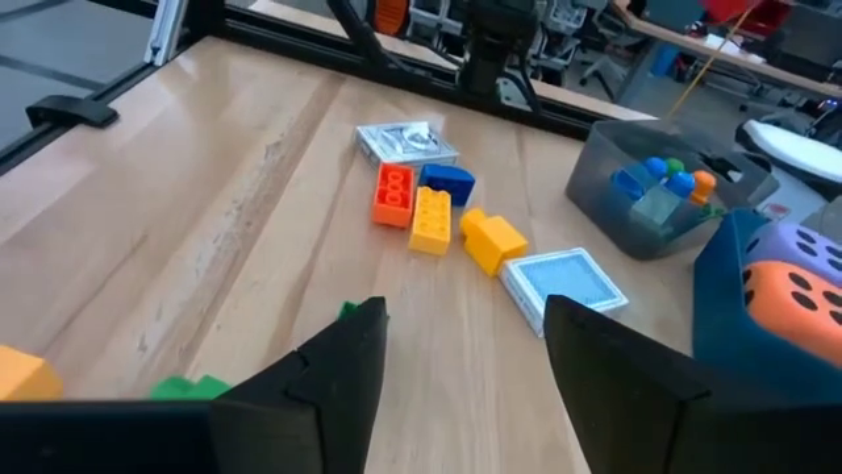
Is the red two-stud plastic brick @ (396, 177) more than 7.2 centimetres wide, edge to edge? No.
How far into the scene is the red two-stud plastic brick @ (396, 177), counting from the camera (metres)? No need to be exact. About 0.39 metres.
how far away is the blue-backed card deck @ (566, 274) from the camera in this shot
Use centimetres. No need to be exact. About 36 centimetres.
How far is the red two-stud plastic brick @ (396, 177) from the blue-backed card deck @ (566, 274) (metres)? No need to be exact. About 0.17 metres.
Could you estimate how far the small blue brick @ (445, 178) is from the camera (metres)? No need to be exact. About 0.39 metres.
